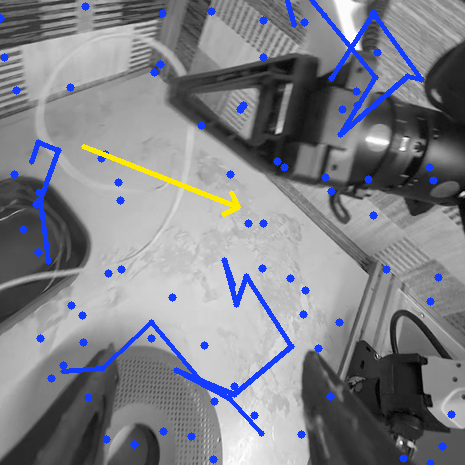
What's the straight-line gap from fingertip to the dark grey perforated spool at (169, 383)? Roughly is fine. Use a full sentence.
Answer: The straight-line distance between the gripper tips and the dark grey perforated spool at (169, 383) is 0.31 metres.
